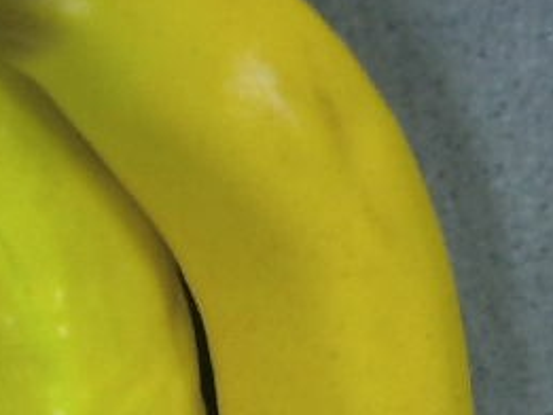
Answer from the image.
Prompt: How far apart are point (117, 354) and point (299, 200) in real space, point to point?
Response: 3.8 cm

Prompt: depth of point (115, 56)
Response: 14.3 cm

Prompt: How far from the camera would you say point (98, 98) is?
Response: 14.6 cm

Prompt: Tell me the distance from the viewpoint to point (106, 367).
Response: 15.8 cm

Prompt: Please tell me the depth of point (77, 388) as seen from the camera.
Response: 15.6 cm

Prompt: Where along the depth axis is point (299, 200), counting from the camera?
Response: 14.9 cm

